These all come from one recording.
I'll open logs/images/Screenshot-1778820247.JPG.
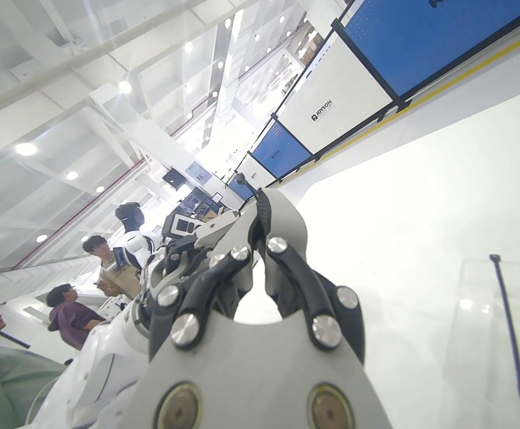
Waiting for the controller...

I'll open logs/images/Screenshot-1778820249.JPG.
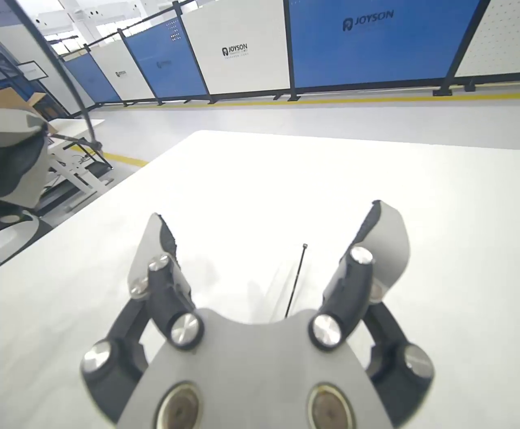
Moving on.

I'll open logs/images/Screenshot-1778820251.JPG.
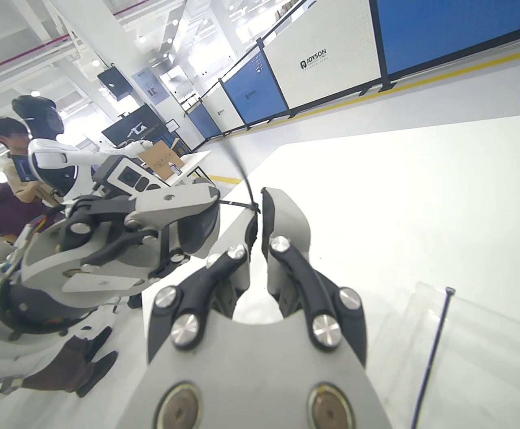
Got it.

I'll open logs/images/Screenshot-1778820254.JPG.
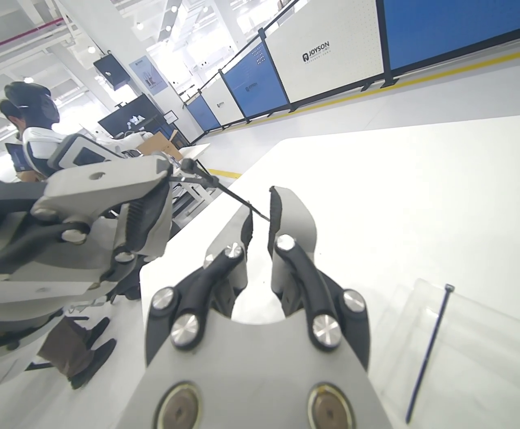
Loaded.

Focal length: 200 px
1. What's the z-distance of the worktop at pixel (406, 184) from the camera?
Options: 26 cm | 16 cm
26 cm
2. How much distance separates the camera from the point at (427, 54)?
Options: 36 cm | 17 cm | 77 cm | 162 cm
162 cm
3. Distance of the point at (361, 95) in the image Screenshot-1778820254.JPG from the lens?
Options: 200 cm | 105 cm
200 cm
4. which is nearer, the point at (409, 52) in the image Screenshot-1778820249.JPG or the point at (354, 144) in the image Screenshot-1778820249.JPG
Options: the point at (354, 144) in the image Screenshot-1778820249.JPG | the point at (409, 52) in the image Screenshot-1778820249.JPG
the point at (354, 144) in the image Screenshot-1778820249.JPG
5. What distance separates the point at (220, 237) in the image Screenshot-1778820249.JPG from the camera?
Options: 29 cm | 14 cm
29 cm
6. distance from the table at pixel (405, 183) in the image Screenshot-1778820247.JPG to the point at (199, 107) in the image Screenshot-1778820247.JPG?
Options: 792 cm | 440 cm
792 cm
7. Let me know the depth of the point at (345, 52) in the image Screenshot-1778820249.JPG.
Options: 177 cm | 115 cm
177 cm
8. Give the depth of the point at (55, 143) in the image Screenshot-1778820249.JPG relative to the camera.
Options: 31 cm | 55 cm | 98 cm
98 cm
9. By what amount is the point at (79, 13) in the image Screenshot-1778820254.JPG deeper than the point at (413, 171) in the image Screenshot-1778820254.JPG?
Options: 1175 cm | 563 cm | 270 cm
270 cm
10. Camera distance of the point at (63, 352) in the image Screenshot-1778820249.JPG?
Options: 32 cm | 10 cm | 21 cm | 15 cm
21 cm
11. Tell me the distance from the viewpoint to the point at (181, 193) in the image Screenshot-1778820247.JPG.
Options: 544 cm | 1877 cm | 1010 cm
544 cm
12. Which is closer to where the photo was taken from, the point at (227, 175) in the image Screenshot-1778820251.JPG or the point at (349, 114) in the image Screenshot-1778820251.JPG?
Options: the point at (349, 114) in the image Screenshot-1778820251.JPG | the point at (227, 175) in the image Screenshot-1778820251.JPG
the point at (349, 114) in the image Screenshot-1778820251.JPG
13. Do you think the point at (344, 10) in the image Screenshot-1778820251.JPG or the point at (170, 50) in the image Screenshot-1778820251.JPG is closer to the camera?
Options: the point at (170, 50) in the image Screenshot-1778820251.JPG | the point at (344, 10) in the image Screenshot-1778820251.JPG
the point at (344, 10) in the image Screenshot-1778820251.JPG
